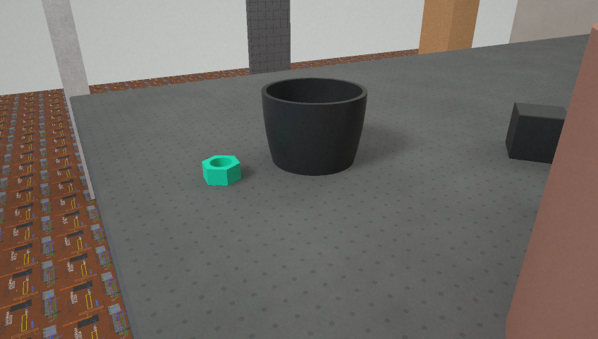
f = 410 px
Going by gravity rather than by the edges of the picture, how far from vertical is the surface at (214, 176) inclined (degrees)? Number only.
0

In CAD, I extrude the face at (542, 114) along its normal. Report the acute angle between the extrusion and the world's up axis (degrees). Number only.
1

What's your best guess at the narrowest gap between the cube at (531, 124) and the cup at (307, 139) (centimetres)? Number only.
9.5

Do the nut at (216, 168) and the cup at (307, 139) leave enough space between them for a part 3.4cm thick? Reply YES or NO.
NO

